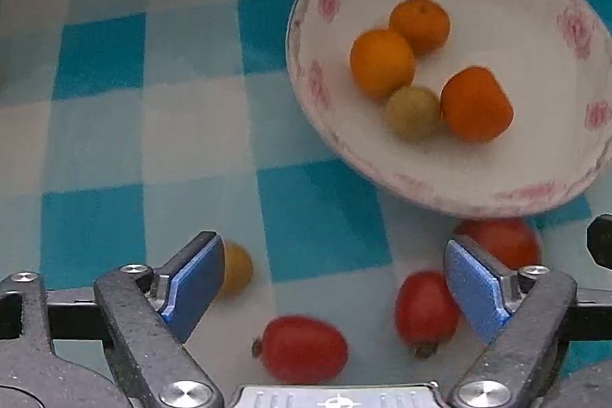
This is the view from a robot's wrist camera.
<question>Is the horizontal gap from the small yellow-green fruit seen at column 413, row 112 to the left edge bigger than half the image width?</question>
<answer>yes</answer>
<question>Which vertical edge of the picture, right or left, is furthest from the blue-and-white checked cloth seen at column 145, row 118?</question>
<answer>right</answer>
